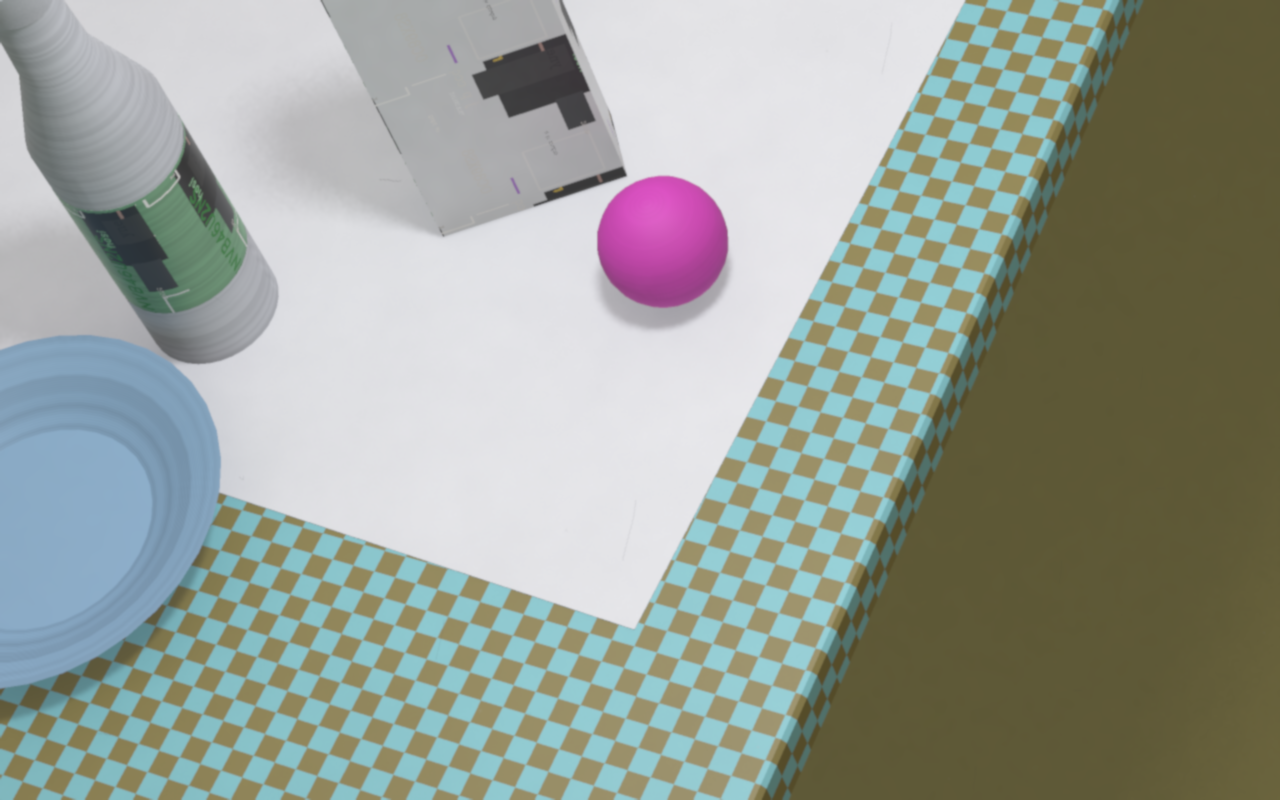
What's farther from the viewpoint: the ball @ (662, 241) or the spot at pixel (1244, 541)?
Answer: spot at pixel (1244, 541)
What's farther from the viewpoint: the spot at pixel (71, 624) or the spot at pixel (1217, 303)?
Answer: spot at pixel (1217, 303)
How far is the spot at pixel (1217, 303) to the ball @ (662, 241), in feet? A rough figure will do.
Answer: 3
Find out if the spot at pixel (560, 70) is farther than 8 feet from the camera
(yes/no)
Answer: No.
